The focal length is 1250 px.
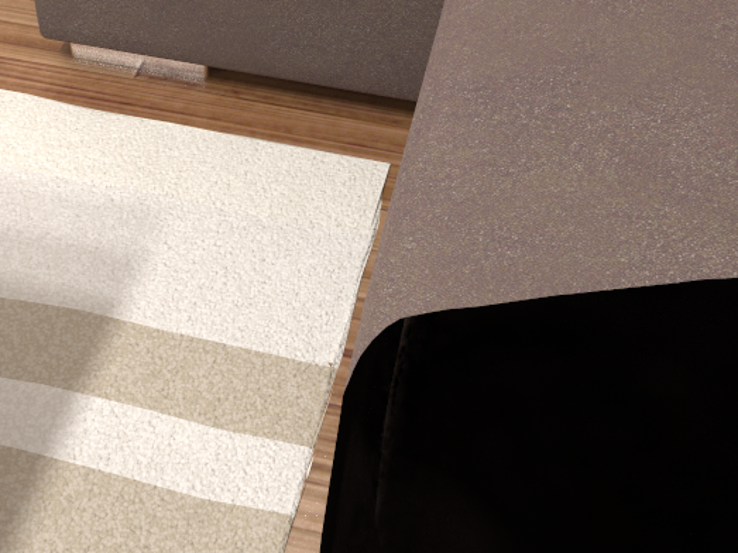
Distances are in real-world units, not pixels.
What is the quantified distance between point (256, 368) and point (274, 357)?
0.09 feet

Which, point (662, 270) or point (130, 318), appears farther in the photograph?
point (130, 318)

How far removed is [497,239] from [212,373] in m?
0.67

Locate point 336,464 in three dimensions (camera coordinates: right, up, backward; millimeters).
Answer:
(-25, -139, -932)

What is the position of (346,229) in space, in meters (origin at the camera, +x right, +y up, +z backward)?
(-0.03, 0.06, -1.69)

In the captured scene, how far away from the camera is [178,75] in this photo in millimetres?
1889

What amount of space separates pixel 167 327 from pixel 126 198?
0.24 meters

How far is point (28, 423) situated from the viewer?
1436 mm

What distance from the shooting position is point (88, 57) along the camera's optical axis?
1897 millimetres

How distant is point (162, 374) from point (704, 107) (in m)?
0.76

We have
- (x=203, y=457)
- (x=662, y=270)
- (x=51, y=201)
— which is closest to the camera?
(x=662, y=270)

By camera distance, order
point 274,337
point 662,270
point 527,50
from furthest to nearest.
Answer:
point 274,337, point 527,50, point 662,270

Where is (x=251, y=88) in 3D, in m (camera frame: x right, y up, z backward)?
(-0.18, 0.29, -1.88)

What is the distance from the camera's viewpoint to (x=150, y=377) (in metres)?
1.50

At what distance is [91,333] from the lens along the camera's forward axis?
153cm

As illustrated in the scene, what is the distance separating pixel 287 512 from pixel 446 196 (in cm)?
56

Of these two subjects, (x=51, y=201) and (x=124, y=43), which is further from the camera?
(x=124, y=43)

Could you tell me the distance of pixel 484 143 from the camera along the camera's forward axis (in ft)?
3.24

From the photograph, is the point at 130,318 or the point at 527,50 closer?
the point at 527,50

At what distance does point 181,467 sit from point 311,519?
159mm

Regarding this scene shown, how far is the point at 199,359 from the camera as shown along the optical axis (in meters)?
1.52

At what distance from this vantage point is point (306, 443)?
1455 mm

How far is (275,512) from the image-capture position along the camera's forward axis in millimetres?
1390
